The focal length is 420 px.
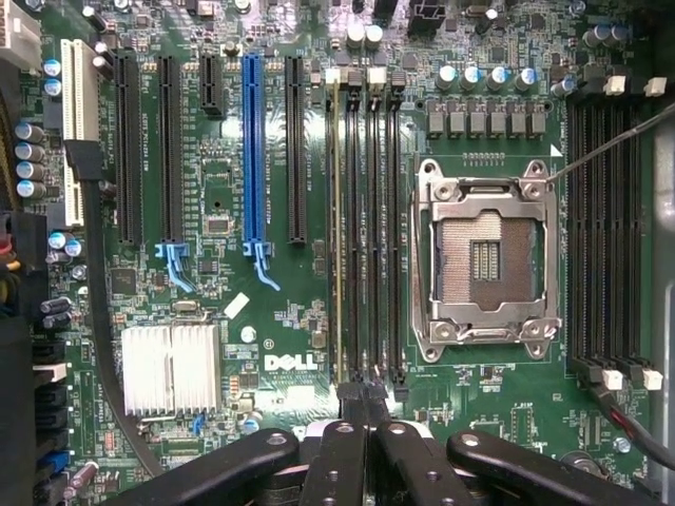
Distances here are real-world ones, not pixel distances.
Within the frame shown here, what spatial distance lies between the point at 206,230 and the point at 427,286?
11.5cm

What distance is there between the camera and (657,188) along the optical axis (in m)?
0.217

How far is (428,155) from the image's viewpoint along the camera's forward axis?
0.211 meters

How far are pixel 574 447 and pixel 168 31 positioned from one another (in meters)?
0.301

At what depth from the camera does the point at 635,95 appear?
0.656ft

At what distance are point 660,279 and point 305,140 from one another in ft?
0.648

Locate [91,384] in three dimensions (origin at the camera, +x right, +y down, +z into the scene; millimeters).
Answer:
(-124, 64, 208)

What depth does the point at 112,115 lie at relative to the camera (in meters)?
0.205

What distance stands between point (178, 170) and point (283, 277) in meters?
0.074

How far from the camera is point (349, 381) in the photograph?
0.209 meters

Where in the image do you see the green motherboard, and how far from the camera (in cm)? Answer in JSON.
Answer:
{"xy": [274, 306], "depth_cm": 21.0}

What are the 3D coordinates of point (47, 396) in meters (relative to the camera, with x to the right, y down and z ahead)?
(-0.141, 0.068, 0.201)

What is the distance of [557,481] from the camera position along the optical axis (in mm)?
85

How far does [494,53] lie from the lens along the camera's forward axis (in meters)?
0.212

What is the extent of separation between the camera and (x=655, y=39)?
216mm

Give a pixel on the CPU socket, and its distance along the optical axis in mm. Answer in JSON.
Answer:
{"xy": [485, 257], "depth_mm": 212}
